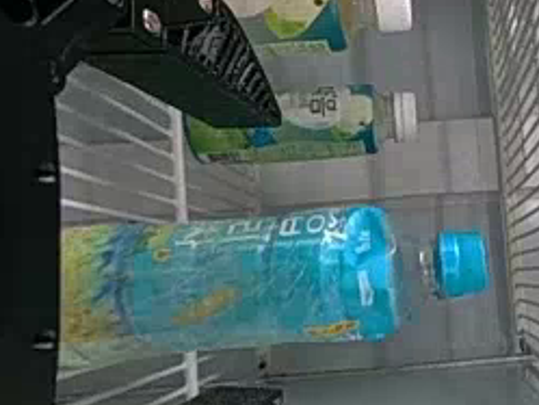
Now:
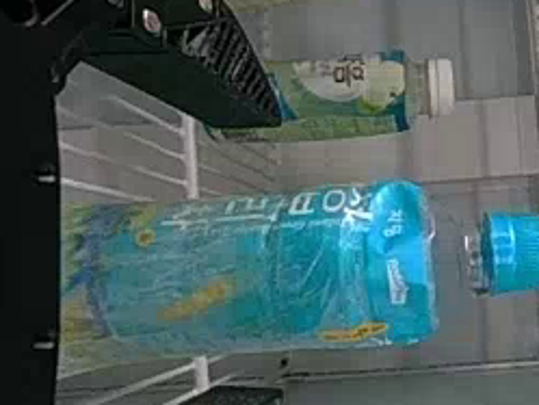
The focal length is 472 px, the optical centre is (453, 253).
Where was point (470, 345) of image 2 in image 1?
[437, 345]
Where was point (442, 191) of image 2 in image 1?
[407, 206]
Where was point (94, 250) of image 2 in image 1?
[118, 265]
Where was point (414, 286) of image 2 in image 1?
[379, 291]
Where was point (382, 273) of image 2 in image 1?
[354, 282]
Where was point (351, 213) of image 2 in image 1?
[329, 234]
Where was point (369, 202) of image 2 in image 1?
[343, 225]
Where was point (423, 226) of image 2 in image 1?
[386, 244]
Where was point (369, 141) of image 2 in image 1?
[341, 162]
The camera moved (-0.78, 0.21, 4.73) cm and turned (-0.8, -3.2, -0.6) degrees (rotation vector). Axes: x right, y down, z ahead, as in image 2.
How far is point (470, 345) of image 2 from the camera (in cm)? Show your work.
Same point in image 1: (437, 345)
Lens distortion: small
Without the rotation = (437, 345) rotated by (0.8, 3.2, 0.6) degrees = (462, 338)
Parallax in x = 462 − 470 = -8 px, too small to triangulate
Depth by eye ≈ 48.7 cm
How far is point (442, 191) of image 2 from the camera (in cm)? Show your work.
Same point in image 1: (407, 206)
Lens distortion: small
Without the rotation = (407, 206) rotated by (0.8, 3.2, 0.6) degrees = (434, 199)
Parallax in x = 434 − 442 = -8 px, too small to triangulate
Depth by eye ≈ 49.6 cm
